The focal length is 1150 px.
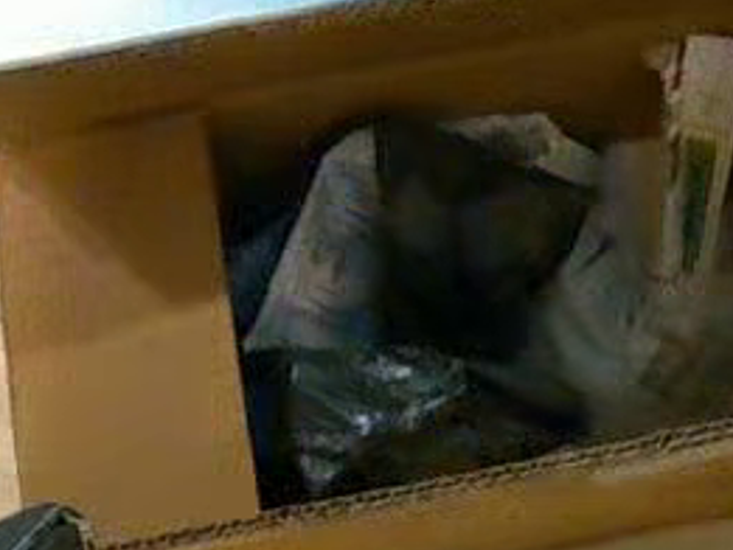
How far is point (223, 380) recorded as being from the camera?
1.381 feet

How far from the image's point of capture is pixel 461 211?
500 millimetres

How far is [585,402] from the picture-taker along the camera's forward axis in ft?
1.759

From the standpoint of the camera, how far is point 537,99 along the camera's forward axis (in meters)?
0.503

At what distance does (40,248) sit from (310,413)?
117 mm

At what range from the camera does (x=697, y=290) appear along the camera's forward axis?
538mm

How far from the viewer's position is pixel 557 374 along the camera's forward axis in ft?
1.764

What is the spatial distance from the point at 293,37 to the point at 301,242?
0.106 m

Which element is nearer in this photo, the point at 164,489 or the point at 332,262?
the point at 164,489

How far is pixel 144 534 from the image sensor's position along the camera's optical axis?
394 millimetres

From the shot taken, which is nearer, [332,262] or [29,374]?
[29,374]

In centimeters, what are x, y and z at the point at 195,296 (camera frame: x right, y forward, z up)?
(-6.4, 43.0, -0.8)

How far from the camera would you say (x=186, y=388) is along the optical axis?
41.8cm

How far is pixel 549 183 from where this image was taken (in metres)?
0.508

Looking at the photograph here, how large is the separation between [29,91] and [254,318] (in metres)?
0.142

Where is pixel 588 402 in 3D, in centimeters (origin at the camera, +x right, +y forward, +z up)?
(10.4, 53.7, -6.0)

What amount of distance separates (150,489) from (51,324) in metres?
0.071

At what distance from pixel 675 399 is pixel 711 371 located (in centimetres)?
2.5

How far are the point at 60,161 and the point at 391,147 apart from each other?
0.137m

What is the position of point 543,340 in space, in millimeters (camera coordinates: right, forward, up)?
(83, 541, -31)
